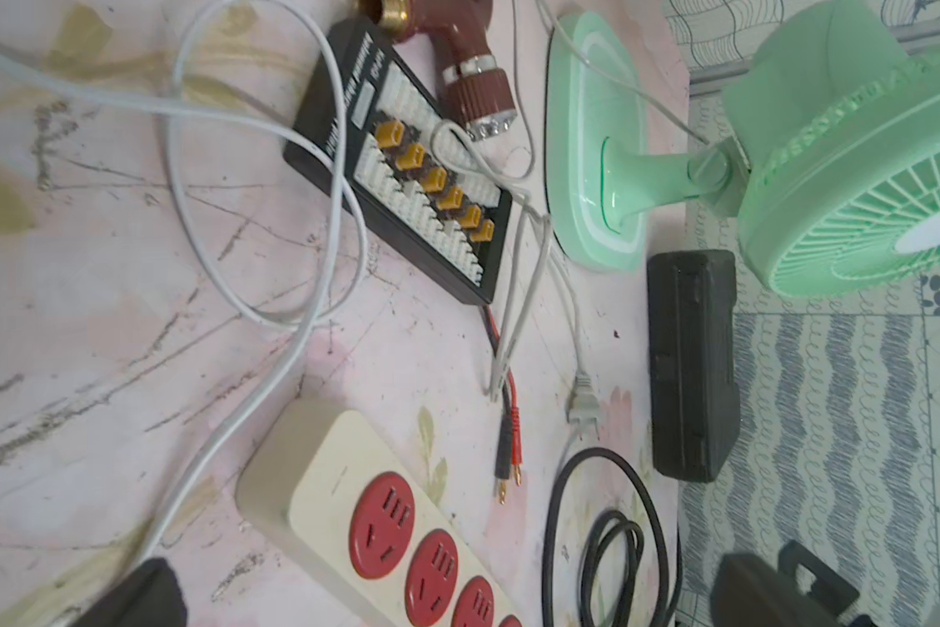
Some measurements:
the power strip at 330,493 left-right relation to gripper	Left
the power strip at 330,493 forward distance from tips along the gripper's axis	0.084m
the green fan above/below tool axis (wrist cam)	0.007m up
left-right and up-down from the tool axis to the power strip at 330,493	0.043m left / 0.070m down
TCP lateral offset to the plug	0.106m right
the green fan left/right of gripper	Right
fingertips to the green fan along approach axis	0.219m
